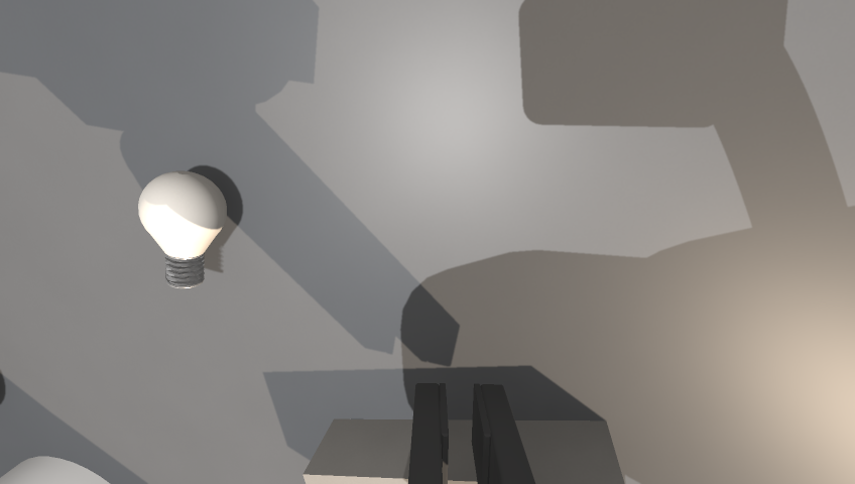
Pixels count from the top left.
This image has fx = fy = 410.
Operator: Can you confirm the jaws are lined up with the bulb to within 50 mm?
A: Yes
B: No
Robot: B: No
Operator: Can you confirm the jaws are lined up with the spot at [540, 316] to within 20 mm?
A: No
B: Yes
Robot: A: No
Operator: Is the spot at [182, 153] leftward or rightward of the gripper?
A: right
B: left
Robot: B: left
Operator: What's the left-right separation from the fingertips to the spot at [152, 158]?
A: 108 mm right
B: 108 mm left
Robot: B: 108 mm left
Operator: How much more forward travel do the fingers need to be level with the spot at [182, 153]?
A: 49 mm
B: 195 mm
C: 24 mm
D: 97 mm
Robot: C: 24 mm
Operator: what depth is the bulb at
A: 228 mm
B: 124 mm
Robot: B: 124 mm
